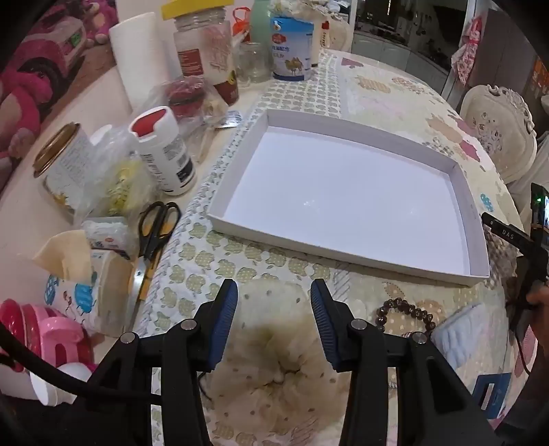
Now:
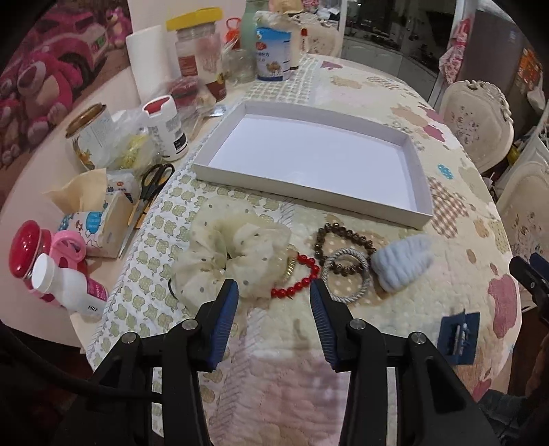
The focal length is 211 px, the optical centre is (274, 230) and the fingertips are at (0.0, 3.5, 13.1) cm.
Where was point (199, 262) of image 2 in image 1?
[245, 381]
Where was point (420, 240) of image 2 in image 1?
[479, 314]
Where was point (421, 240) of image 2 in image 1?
[480, 314]
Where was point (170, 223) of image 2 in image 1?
[186, 302]
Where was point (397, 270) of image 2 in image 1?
[457, 354]
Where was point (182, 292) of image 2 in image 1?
[226, 413]
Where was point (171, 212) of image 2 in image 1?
[184, 284]
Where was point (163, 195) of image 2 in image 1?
[170, 255]
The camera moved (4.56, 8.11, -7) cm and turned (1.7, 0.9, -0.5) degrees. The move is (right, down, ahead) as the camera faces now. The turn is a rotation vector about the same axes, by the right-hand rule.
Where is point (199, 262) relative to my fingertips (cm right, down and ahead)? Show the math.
In image 1: (245, 381)
Lens distortion: too large to triangulate
Depth by eye ≈ 18.8 cm
Right of the camera ≈ -7.0 cm
Down from the camera ≈ 3.0 cm
Offset = (right, down, depth) - fingertips = (-7.0, 3.0, 18.8) - (0.0, 3.5, 13.1) = (-7.0, -0.5, 5.7) cm
Between the fingers? no
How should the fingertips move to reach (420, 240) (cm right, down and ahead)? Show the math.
In image 1: (479, 314)
Lens distortion: too large to triangulate
Depth by eye ≈ 19.7 cm
Right of the camera ≈ 16.6 cm
Down from the camera ≈ 1.1 cm
Offset = (right, down, depth) - fingertips = (16.6, 1.1, 19.7) - (0.0, 3.5, 13.1) = (16.6, -2.4, 6.6) cm
Between the fingers? no
